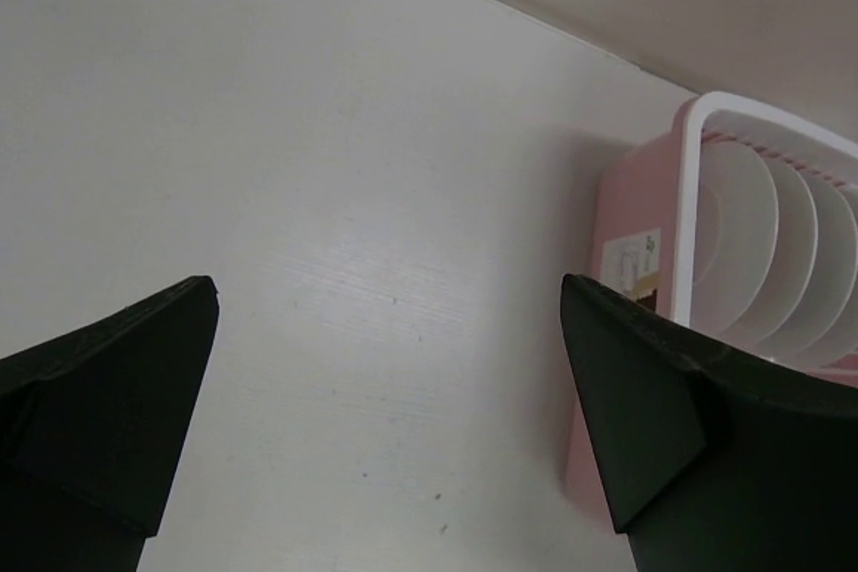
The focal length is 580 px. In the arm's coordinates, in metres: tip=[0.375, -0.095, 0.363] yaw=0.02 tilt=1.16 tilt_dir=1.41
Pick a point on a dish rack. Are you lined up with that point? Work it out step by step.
Dish rack: pixel (645, 217)
Going straight down, the gripper lands at: (231, 339)
Gap right in the image ≈ 0.342 m
Gap up in the image ≈ 0.109 m
Image right, in the arm's axes = (cos(yaw), sin(yaw)) = (cos(0.02), sin(0.02)) = (1.000, 0.020)
Image up, in the arm's axes = (-sin(yaw), cos(yaw)) = (-0.020, 1.000)
Move = gap right × image right + gap up × image up = 0.342 × (1.000, 0.020) + 0.109 × (-0.020, 1.000) = (0.340, 0.116) m
Target = tip + move = (0.375, -0.095) + (0.340, 0.116) = (0.715, 0.021) m
Length of the move = √(0.340² + 0.116²) = 0.359 m
Lined up (within 0.02 m)? 0.359 ≥ 0.02, so no
